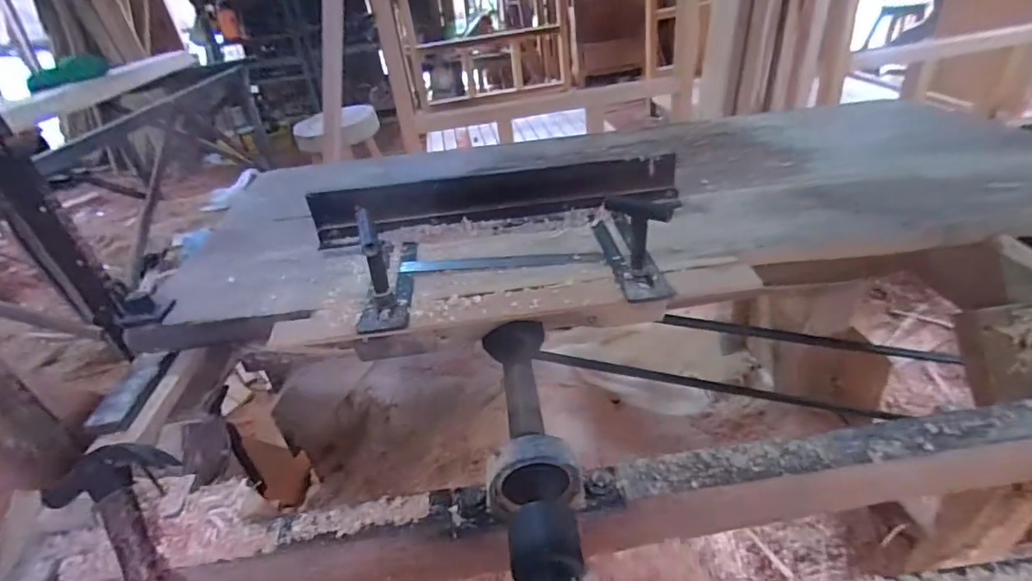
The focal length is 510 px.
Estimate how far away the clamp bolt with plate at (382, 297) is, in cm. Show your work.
Endpoints: (364, 207), (364, 334)
Actual size ~ 17.2 cm
Size in the image = 334 - 207 = 127 px
Distance from the camera = focal length * actual size / size in the image = 510 * 17.2 / 127 = 69.1 cm
